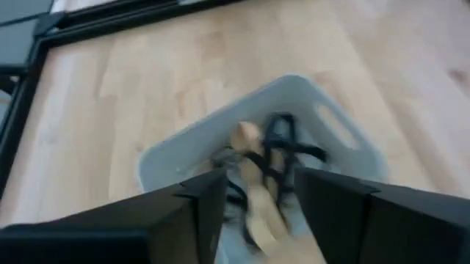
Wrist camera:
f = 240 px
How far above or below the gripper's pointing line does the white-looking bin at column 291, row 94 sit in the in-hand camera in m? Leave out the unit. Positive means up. +0.008
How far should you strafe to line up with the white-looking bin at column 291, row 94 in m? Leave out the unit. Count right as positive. +0.047
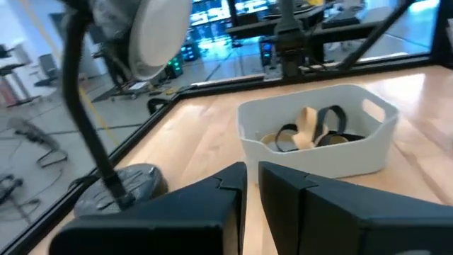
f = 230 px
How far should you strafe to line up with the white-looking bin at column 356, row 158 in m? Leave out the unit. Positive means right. +0.146
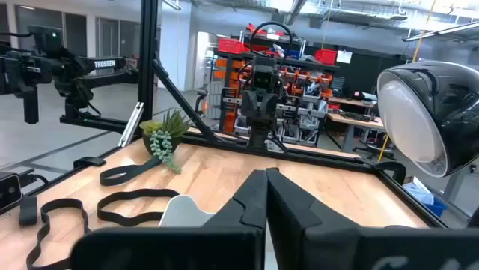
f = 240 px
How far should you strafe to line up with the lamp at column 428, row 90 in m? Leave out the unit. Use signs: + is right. +0.169
